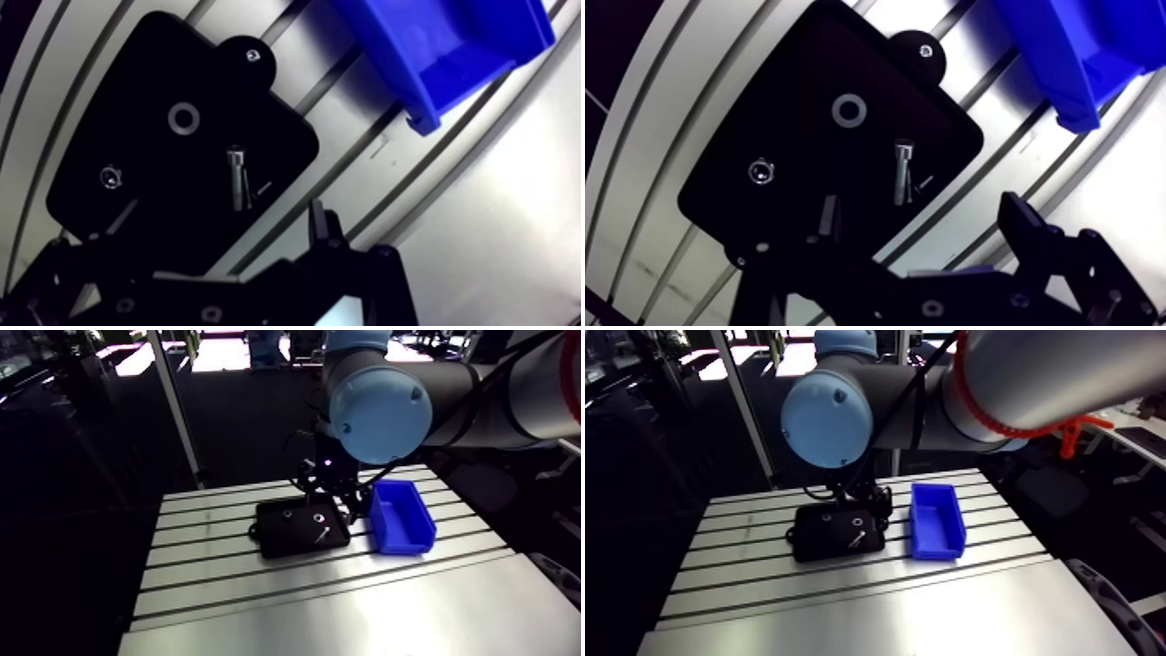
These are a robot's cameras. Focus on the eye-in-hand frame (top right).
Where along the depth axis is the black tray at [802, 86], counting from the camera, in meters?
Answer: approx. 0.21 m
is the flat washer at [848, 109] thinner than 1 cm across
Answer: no
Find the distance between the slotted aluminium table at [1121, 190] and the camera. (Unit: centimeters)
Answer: approx. 25 cm
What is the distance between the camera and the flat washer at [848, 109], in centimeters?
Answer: approx. 22 cm
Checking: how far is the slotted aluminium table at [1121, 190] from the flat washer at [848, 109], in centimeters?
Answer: approx. 27 cm
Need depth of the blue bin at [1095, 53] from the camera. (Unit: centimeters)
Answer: approx. 21 cm
